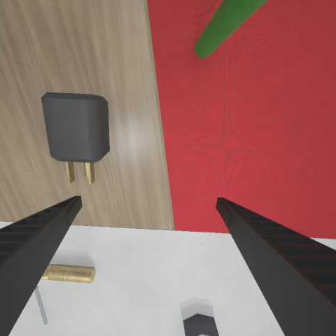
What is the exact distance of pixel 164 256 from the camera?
0.148 meters

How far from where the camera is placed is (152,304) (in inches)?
6.63

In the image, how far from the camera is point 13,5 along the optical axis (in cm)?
8.1

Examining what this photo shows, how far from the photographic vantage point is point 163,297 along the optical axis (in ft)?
0.543

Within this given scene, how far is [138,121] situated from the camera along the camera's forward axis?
10.8 centimetres

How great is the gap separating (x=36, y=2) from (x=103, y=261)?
18.4 centimetres

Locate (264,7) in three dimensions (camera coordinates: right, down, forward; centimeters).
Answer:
(43.0, -72.8, 81.2)

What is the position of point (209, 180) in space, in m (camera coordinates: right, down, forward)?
(0.250, 0.075, 1.085)

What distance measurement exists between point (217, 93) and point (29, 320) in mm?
1021

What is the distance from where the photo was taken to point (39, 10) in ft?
0.272

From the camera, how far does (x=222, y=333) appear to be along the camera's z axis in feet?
0.625

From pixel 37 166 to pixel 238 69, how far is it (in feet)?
3.354

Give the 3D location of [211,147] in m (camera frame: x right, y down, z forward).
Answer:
(0.250, -0.119, 1.015)

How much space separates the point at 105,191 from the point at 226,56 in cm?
99.0

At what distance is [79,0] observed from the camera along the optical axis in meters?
0.084

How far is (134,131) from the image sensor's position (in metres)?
0.110
